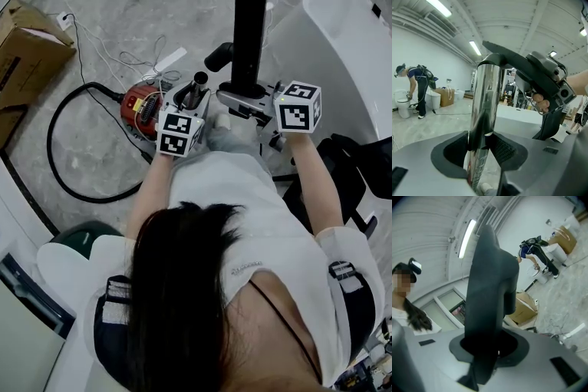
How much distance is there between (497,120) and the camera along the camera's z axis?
86.8cm

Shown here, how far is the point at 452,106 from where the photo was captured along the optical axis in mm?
2103

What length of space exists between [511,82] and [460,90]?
3573mm

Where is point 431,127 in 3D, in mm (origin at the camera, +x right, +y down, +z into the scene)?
(-1122, 592, 864)

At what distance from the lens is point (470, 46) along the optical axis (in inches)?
100.79

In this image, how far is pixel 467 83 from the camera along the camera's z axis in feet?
15.572

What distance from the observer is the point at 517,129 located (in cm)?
85.9

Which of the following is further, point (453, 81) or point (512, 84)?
point (512, 84)

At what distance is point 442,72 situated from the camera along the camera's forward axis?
225.0cm

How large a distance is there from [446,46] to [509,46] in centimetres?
278.1

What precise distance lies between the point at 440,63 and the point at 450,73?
81.7 cm

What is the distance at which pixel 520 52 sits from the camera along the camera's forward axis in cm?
252.0

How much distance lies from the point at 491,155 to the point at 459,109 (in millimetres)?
1764

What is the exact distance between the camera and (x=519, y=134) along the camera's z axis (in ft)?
2.841

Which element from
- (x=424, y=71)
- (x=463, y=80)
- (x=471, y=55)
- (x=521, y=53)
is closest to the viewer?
(x=424, y=71)

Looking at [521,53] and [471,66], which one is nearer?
[521,53]

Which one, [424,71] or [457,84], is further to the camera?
[457,84]

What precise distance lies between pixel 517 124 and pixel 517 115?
228mm

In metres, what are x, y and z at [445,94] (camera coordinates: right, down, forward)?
(-1.529, -0.142, 1.862)

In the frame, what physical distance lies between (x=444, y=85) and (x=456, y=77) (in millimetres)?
1026

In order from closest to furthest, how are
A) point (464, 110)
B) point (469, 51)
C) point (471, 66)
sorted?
point (464, 110), point (469, 51), point (471, 66)

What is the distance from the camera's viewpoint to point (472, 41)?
72.81 inches

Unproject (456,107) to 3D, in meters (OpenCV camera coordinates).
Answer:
(-1.230, 0.359, 2.109)
